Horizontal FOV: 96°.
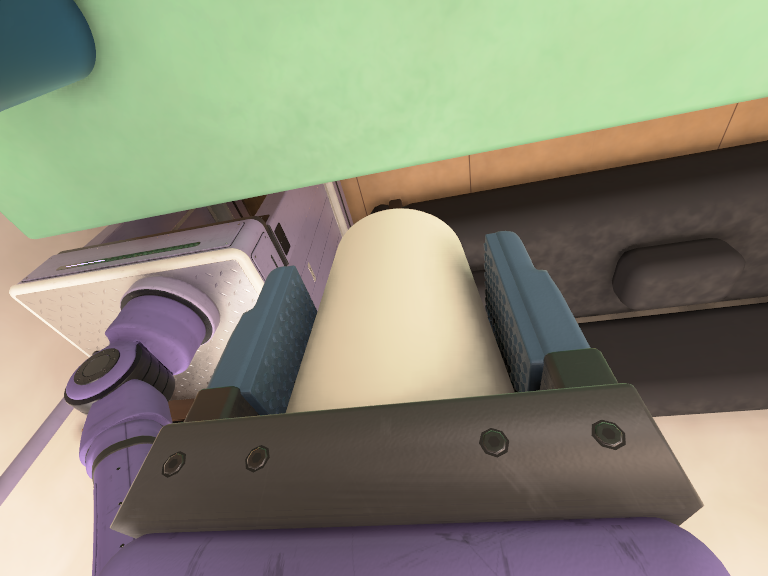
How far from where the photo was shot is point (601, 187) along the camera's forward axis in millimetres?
1306

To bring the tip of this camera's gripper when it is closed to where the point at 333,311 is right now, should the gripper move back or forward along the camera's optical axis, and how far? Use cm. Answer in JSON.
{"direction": "back", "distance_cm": 3.0}

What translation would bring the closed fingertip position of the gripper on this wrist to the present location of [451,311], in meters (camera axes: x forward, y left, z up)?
(-0.037, -0.014, -0.006)

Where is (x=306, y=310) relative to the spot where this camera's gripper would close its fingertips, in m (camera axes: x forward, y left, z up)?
(-0.003, 0.033, -0.008)

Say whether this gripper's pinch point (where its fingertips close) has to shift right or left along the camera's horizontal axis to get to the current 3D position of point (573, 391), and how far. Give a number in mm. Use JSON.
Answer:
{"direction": "right", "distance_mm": 29}

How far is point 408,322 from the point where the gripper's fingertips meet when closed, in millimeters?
45

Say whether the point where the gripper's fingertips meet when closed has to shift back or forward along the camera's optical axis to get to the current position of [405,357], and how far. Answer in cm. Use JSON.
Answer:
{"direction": "back", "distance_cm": 5.3}

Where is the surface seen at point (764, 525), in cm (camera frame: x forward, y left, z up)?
(120.1, -133.1, -83.1)

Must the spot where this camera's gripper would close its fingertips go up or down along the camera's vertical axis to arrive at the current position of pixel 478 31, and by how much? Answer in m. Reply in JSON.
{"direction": "up", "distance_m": 0.374}

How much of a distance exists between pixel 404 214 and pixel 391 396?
0.267 feet

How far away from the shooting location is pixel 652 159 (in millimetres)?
1453

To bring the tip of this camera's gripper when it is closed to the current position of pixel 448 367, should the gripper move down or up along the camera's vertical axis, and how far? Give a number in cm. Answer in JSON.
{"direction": "down", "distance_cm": 1.8}

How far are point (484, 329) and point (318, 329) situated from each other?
0.048m

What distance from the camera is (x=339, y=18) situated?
49.4cm

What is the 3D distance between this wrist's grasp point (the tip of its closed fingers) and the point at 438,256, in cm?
2.4

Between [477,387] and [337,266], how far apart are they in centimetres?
6.8

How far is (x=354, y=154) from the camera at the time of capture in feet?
2.052

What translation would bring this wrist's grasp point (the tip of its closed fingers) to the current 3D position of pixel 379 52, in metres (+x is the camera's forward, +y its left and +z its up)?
(0.389, 0.011, 0.357)

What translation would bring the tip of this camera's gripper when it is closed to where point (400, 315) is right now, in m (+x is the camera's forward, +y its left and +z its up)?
(-0.042, 0.000, -0.007)

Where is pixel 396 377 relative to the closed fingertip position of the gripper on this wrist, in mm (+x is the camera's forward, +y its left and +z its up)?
(-57, 2, -19)
